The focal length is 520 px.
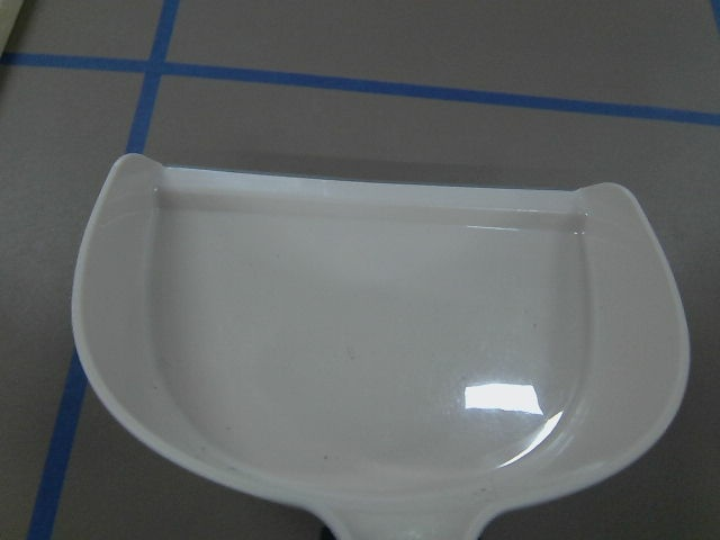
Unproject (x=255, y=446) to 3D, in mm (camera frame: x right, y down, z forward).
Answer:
(-47, 78, 237)

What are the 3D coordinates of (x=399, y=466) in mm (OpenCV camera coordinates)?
(18, 87, 236)

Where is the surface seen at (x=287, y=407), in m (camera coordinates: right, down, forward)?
(-0.034, 0.063, 0.244)

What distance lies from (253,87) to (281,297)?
148 millimetres

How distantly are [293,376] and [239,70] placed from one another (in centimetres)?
20.3

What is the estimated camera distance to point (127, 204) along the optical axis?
0.262 meters

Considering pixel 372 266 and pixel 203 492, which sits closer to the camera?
pixel 203 492

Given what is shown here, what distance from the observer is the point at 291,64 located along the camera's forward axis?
0.339 m

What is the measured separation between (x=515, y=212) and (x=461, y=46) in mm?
141

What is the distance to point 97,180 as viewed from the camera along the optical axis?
29.7 cm

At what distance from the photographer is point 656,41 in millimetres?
372

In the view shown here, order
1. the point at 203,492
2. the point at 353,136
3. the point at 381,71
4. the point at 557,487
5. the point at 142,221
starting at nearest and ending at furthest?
the point at 557,487, the point at 203,492, the point at 142,221, the point at 353,136, the point at 381,71

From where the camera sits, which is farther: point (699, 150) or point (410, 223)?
point (699, 150)

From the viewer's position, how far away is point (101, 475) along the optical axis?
9.48 inches

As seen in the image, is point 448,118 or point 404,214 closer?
point 404,214

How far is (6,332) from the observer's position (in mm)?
262

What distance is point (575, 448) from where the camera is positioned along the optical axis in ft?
0.762

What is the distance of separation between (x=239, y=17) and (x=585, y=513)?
1.175ft

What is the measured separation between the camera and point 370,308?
0.264 metres

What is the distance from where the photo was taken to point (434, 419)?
0.805ft

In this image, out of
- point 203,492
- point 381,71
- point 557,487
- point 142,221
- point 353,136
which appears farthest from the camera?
point 381,71

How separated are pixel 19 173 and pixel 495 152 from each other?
279 millimetres

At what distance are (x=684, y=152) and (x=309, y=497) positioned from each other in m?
0.316
